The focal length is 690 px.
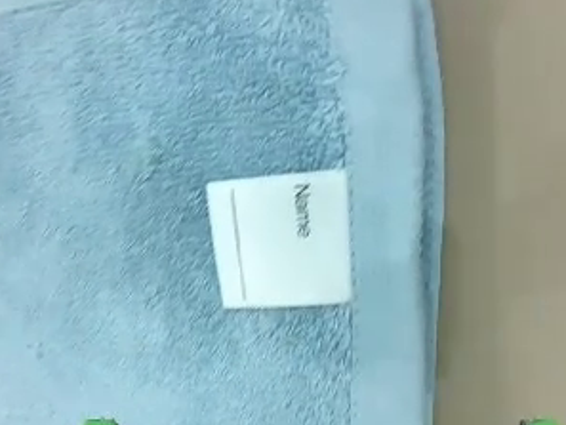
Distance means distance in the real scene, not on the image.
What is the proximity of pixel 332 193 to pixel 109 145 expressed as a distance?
5.6 centimetres

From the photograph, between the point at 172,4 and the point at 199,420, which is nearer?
the point at 172,4

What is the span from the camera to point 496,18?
146 millimetres

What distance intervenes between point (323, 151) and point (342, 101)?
0.49 inches

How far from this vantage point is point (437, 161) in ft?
0.509

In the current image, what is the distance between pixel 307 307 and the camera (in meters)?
0.169

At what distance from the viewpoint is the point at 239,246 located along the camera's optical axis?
0.168 meters

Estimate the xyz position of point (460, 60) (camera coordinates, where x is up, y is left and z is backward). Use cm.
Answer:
(3.5, -4.0, -15.0)

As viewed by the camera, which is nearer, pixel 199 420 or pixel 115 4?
pixel 115 4

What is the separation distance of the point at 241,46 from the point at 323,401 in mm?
92

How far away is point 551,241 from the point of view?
0.510 ft

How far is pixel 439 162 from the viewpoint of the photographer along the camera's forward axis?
6.11 inches

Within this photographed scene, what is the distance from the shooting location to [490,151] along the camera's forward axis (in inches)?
6.03

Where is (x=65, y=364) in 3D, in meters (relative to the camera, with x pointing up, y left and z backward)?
(-0.043, 0.062, -0.188)

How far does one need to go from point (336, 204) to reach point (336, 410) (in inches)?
2.18

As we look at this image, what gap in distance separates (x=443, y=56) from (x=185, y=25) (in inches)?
2.36

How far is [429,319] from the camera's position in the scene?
16.5 cm

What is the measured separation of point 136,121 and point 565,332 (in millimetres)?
118

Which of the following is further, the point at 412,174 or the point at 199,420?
the point at 199,420

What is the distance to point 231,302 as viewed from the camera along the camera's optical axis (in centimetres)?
17.3

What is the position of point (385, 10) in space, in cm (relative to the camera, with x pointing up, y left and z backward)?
(4.5, -2.2, -14.6)
